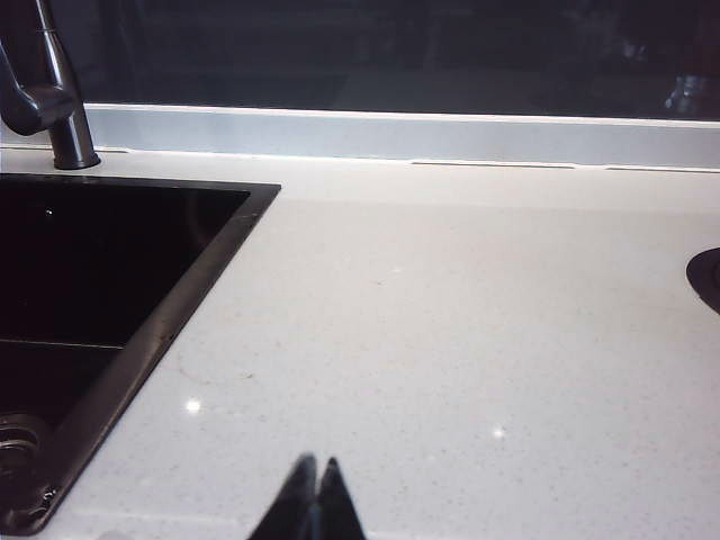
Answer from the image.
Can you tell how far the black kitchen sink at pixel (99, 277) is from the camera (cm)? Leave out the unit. 38.0
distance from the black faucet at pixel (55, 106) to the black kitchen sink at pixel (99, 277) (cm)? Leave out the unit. 26.8
